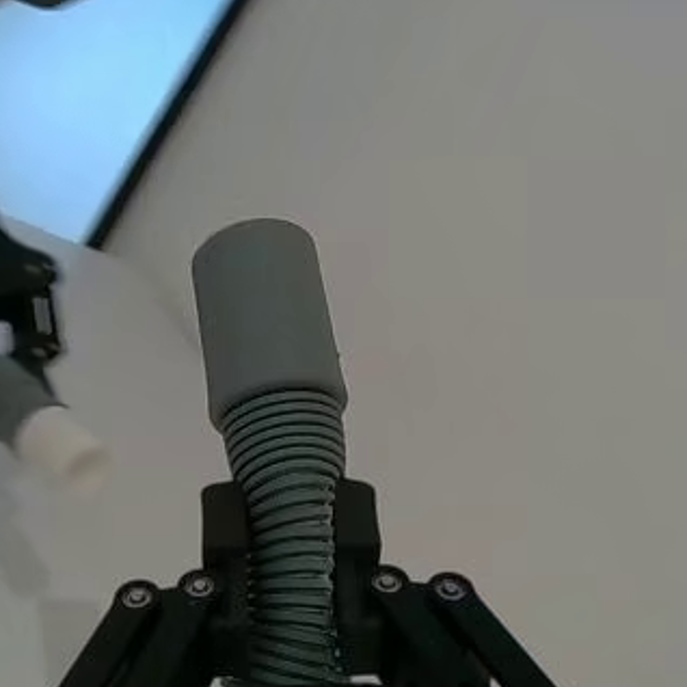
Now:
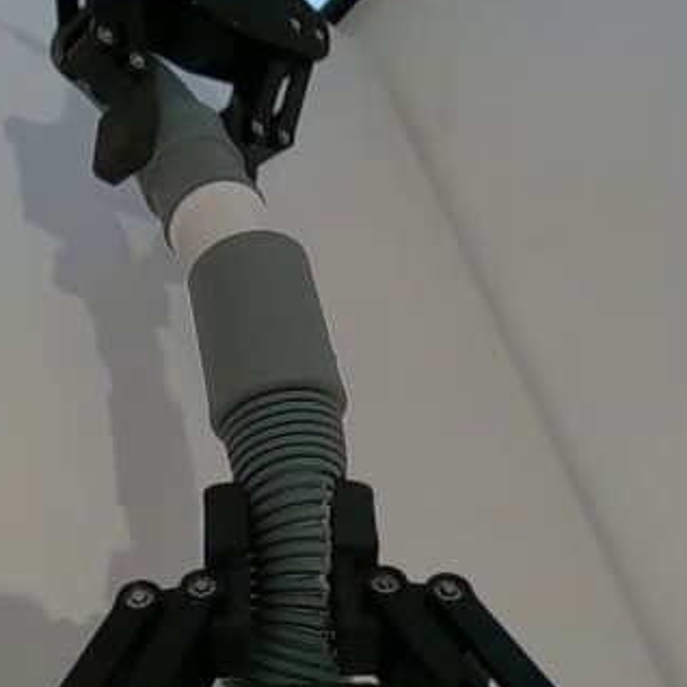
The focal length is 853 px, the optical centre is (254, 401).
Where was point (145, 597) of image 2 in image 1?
on the gripper
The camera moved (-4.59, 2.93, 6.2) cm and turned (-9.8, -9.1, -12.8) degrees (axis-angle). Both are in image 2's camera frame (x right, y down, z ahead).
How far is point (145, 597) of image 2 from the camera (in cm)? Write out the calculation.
Match in image 1: it moves with the camera, so can't triangulate
Estimated depth: about 14.8 cm
